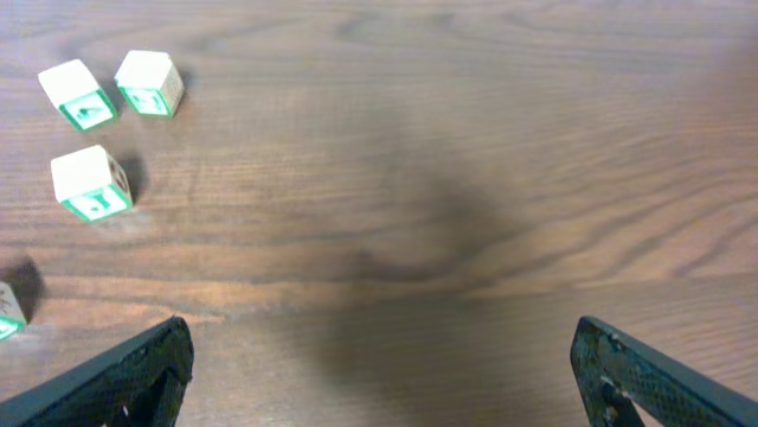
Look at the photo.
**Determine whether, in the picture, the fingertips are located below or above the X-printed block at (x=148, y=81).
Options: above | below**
below

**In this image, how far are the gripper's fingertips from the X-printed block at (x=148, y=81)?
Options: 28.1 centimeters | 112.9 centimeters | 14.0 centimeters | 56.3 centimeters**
28.1 centimeters

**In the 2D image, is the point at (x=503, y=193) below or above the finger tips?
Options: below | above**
above

